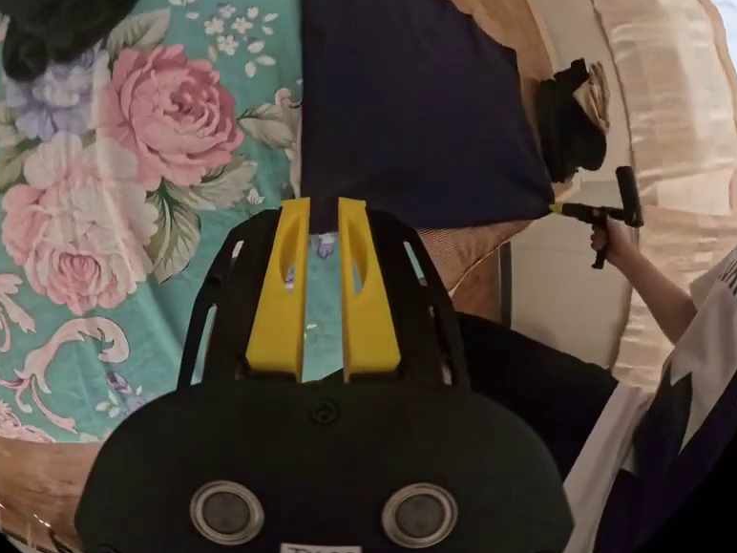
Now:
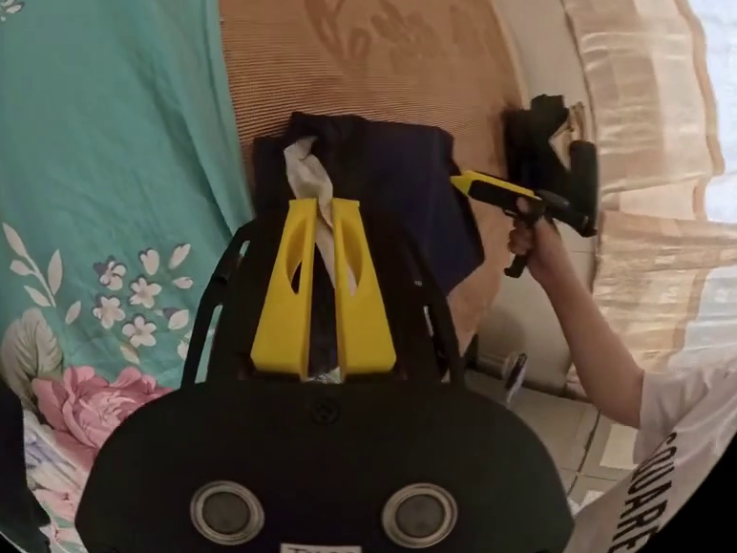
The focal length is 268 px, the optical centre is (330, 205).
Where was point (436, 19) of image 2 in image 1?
out of view
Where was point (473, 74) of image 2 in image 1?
[501, 34]
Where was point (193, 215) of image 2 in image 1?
[286, 2]
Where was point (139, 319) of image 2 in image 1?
[233, 35]
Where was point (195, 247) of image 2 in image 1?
[282, 15]
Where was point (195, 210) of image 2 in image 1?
[287, 0]
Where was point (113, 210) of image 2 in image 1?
out of view
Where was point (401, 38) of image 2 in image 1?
out of view
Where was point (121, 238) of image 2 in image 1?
out of view
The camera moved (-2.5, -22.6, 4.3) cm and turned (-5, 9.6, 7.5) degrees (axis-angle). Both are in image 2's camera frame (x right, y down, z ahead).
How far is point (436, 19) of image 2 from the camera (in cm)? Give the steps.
Same point in image 1: out of view, so can't triangulate
Depth: about 37.6 cm
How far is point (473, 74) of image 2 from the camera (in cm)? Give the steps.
Same point in image 1: (501, 34)
Lens distortion: too large to triangulate
Depth: about 45.2 cm
